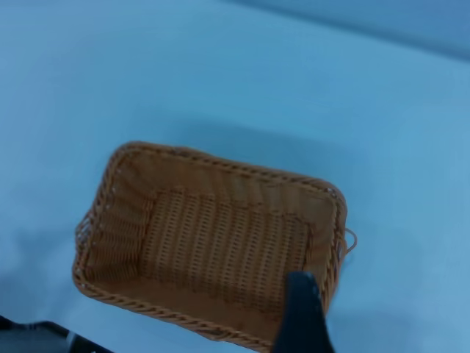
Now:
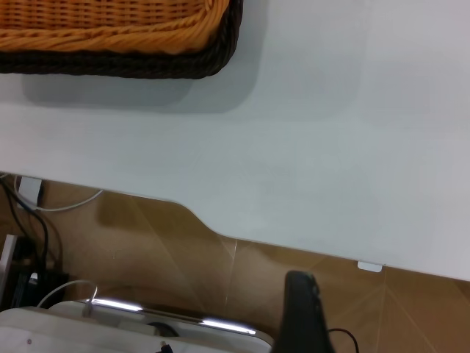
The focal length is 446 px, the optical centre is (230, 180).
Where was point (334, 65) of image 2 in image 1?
[376, 339]
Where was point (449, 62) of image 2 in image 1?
out of view
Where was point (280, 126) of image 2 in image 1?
out of view
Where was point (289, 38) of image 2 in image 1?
[345, 308]
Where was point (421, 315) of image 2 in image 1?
out of view
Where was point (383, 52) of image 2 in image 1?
[415, 340]
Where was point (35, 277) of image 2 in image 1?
out of view
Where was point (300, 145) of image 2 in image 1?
out of view
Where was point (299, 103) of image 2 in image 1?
out of view
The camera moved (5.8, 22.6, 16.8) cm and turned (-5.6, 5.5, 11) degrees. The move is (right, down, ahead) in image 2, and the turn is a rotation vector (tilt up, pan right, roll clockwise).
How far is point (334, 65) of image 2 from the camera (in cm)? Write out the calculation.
In image 1: (376, 339)
Lens distortion: small
Without the rotation = (376, 339) rotated by (5.6, -5.5, -11) degrees = (349, 263)
Parallax in y = 263 - 65 = 198 px
Pixels from centre = 263 - 180 = 83 px
Depth = (focal length * move down - pixels from centre * move ahead) / parallax = (446 * 22.6 - 83 * 16.8) / 198 = (10079.6 - 1394.4) / 198 = 8685.2 / 198 = 43.9 cm
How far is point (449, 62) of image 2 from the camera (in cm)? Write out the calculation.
In image 1: out of view, so can't triangulate
Depth: about 42.7 cm
